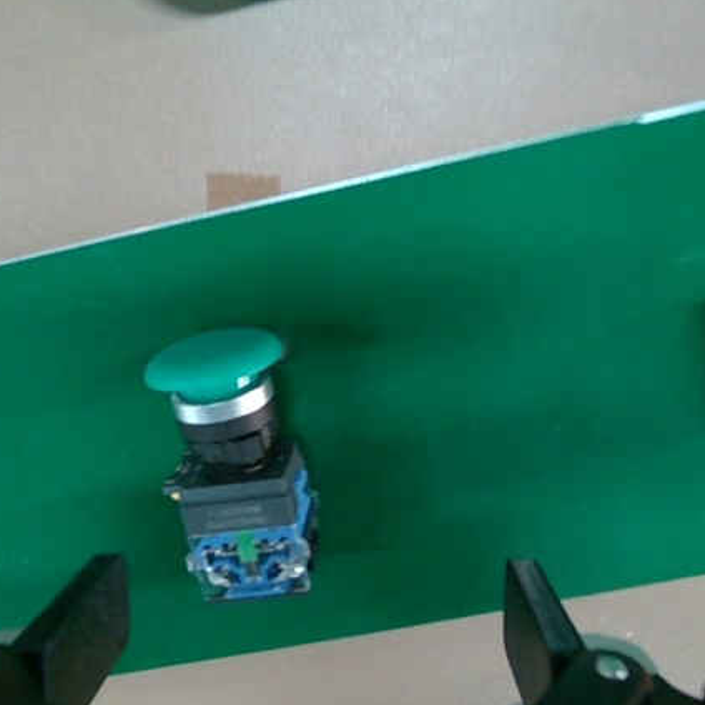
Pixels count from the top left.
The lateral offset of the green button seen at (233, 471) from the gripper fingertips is 1.0 in left.
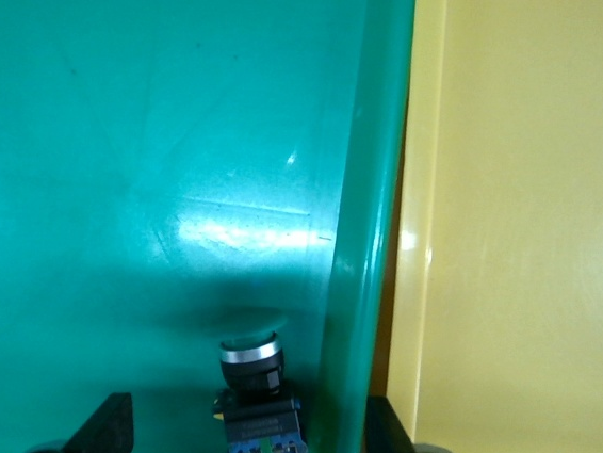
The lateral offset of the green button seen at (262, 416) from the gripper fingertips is 0.1 in right.
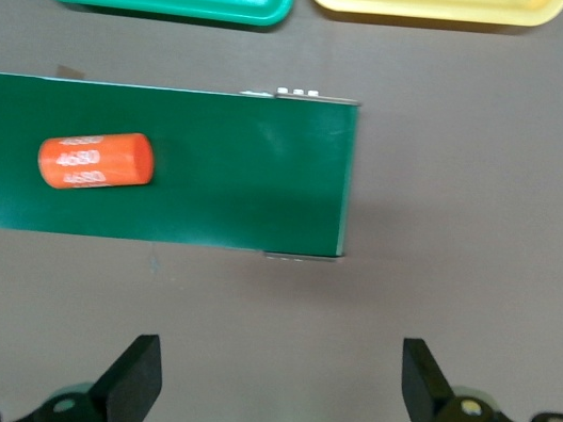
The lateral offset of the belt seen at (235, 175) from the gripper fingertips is 2.4 in left.
